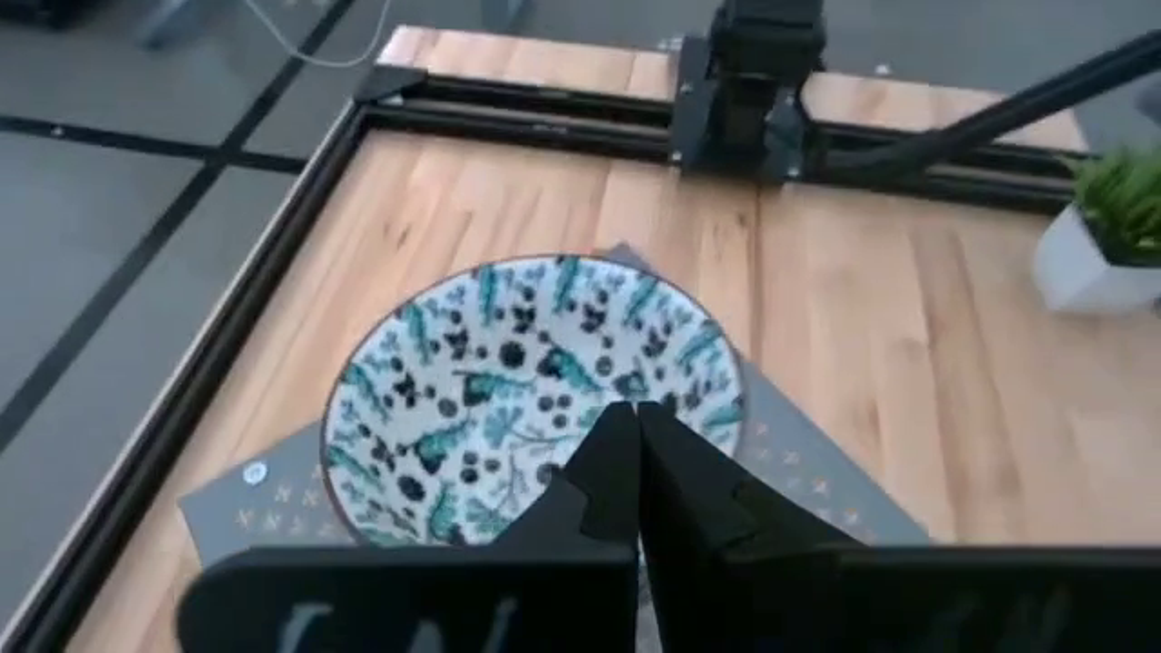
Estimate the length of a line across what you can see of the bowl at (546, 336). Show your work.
Actual size ~ 11.7 cm
Edges: (323, 462), (712, 321)
Size in the image = sqrt((712 - 323)**2 + (462 - 321)**2) = 414 px
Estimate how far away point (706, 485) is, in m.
0.073
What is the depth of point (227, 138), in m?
1.911
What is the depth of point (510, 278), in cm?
19.7
